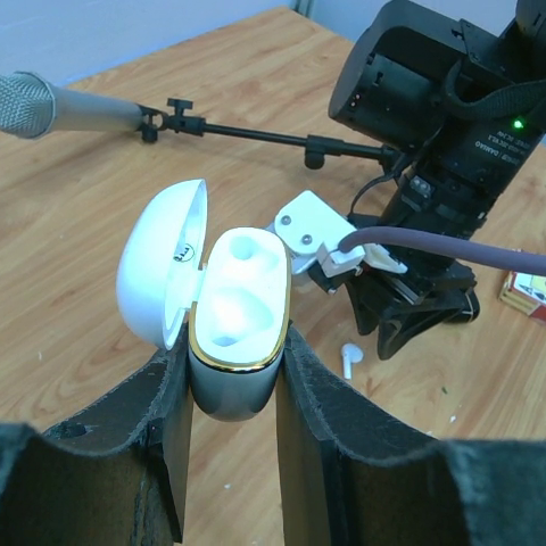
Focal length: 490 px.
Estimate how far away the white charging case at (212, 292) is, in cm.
11.2
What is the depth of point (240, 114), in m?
0.626
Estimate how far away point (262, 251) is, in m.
0.133
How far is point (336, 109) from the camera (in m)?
0.282
